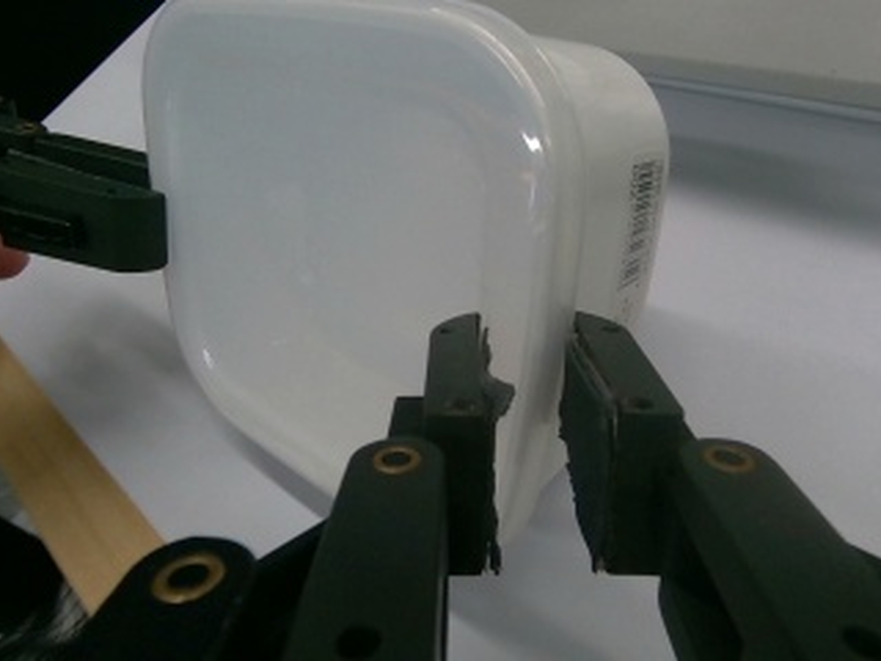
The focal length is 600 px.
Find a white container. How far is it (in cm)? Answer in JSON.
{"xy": [406, 155], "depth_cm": 11.1}
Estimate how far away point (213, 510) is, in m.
0.211
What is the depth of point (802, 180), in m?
0.189
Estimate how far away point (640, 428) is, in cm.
7.3
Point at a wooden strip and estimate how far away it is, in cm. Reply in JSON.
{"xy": [94, 530], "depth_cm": 22.7}
